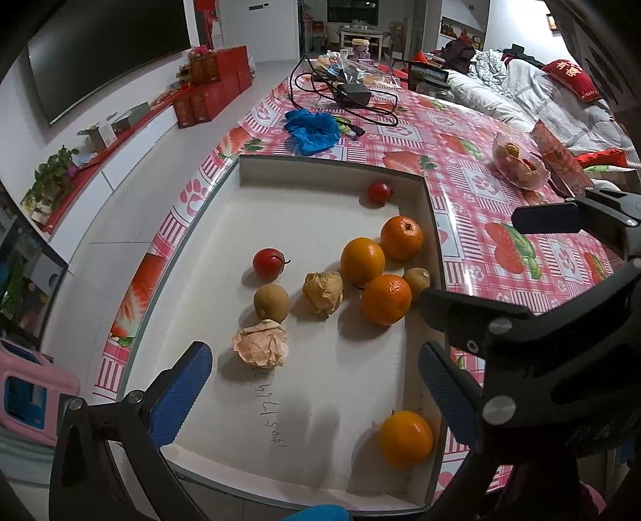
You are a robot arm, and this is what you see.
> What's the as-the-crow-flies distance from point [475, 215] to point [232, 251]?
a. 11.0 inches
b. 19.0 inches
a.
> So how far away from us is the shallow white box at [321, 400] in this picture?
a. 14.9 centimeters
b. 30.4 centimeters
a.
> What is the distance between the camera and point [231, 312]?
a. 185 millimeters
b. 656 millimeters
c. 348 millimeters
a.
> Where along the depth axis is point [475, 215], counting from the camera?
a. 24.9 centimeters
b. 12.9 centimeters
a.
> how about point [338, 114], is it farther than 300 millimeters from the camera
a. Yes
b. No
a.
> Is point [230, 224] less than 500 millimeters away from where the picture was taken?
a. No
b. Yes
b.
